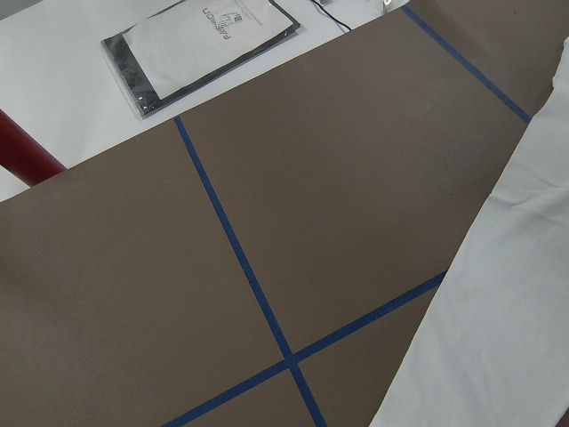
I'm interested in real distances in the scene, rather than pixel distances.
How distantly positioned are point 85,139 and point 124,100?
0.349 feet

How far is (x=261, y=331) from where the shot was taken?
456 mm

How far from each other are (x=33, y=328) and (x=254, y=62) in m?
0.59

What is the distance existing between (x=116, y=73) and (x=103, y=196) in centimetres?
39.6

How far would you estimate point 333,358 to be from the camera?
1.414ft

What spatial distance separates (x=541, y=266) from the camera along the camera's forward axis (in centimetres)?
43.7

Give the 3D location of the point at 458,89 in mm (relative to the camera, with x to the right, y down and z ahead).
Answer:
(237, -173, 565)

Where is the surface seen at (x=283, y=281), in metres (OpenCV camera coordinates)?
(-0.002, 0.076, 0.479)

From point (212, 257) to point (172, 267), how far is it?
0.168 feet

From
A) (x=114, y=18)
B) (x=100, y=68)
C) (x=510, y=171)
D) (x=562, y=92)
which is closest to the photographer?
(x=510, y=171)

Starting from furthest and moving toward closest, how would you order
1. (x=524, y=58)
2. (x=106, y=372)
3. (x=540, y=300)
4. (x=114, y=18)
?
(x=114, y=18), (x=524, y=58), (x=106, y=372), (x=540, y=300)

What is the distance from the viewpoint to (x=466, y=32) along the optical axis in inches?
24.04

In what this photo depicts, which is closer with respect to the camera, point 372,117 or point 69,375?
point 69,375

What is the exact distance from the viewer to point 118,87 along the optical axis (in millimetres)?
835

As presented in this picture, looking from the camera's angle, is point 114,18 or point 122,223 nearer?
point 122,223

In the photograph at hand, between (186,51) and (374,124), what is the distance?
48.8 cm

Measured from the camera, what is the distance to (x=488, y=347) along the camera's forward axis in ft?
1.35

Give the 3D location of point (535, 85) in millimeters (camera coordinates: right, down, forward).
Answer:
(333, -173, 547)

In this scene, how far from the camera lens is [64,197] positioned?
23.16 inches

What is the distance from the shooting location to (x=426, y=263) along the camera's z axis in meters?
0.46

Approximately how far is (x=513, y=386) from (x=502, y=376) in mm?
12

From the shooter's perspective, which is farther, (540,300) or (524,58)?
(524,58)

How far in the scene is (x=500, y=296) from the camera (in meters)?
0.43
